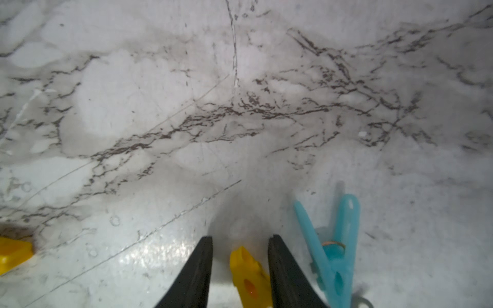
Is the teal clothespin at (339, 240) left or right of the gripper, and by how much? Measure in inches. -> Right by 2.1 inches
